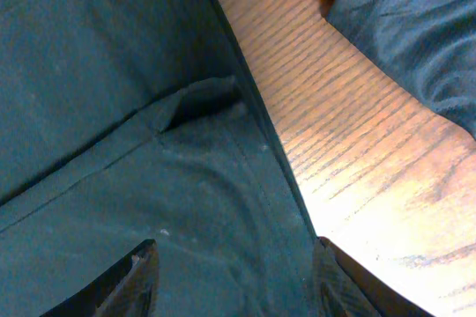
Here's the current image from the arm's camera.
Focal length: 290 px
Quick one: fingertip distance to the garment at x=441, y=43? 13.7 centimeters
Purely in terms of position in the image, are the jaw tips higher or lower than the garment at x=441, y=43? lower
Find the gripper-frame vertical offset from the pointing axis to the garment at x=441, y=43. 6.5 centimeters up
